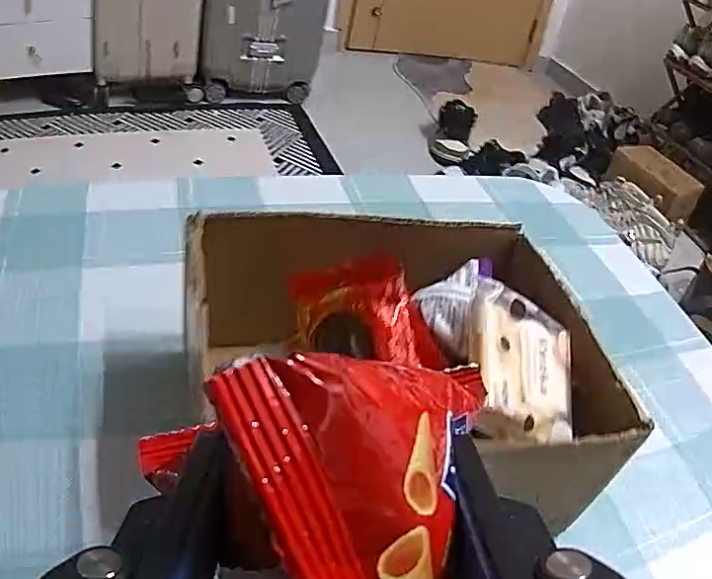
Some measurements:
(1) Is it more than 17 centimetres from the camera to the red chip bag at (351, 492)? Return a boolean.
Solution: False
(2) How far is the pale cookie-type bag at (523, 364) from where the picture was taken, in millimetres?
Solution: 317 millimetres.
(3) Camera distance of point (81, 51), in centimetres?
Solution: 169.8 centimetres.
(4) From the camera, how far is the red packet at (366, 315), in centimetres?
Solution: 30.6 centimetres.
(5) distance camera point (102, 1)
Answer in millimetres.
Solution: 1612 millimetres.
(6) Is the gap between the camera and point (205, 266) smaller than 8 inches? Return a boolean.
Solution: False
